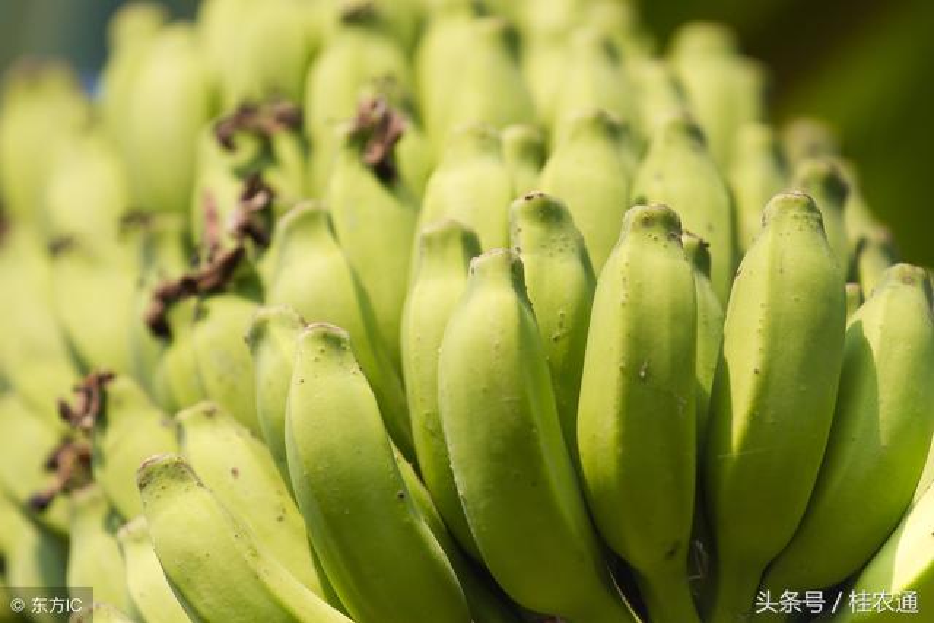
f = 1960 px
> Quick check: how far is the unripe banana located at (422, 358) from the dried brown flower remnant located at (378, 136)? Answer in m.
Approximately 0.116 metres.
